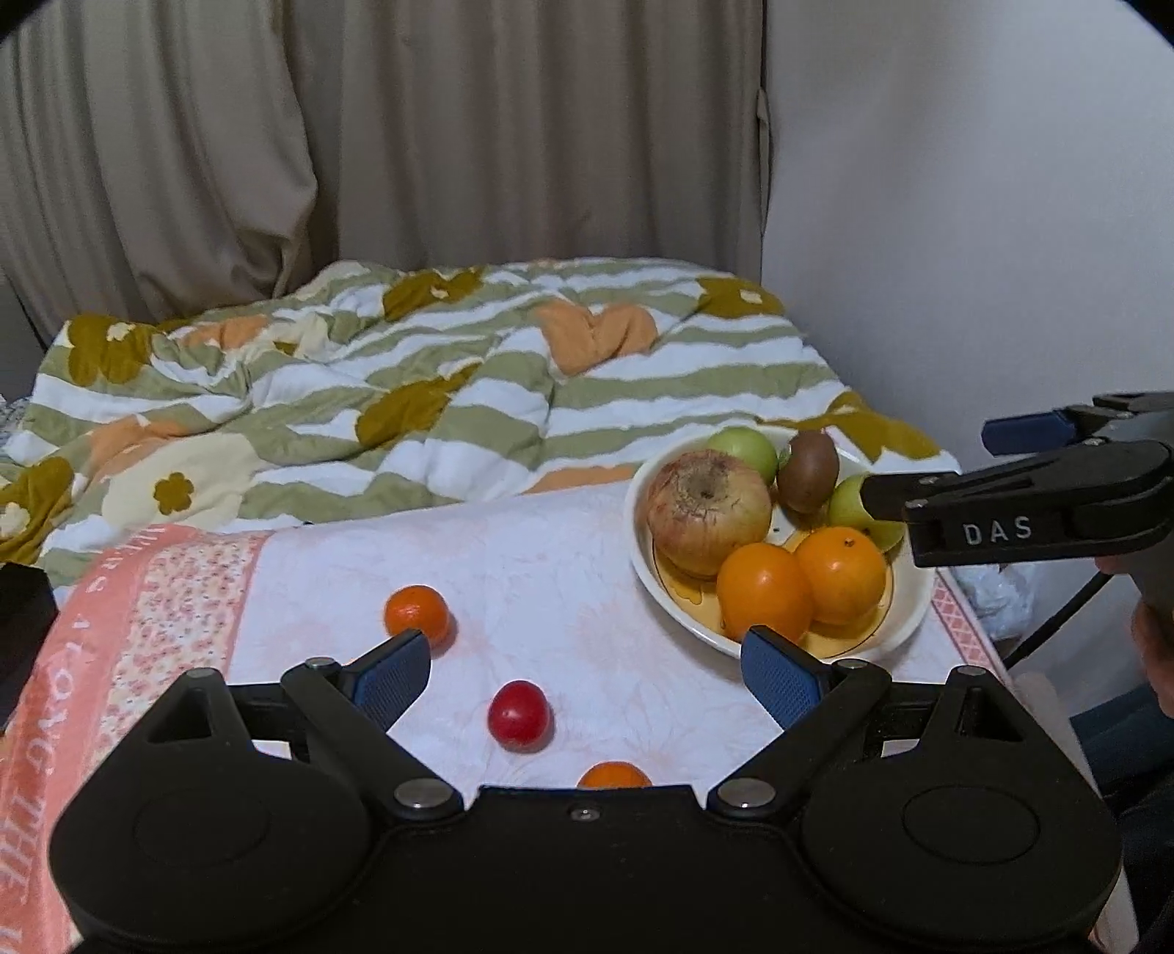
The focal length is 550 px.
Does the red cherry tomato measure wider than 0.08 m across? No.
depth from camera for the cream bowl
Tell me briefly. 0.268 m.
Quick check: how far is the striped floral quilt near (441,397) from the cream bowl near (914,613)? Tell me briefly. Somewhere around 0.656 m.
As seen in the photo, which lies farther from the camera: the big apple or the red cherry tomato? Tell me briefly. The big apple is more distant.
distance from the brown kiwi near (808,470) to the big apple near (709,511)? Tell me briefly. Roughly 0.090 m in a straight line.
